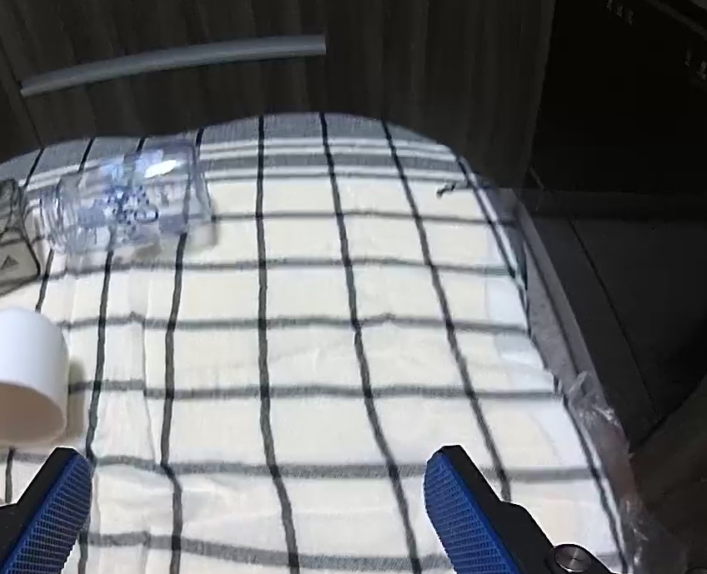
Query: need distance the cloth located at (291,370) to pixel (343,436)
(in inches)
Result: It comes to 2.1 in.
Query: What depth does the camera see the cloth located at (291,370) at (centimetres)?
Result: Maybe 30.1 cm.
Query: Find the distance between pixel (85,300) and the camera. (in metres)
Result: 0.335 m, roughly.
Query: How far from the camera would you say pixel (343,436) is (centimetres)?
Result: Roughly 27.1 cm from the viewpoint.
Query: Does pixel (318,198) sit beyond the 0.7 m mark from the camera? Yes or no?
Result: No.
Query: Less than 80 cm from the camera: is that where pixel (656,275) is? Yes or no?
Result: Yes.
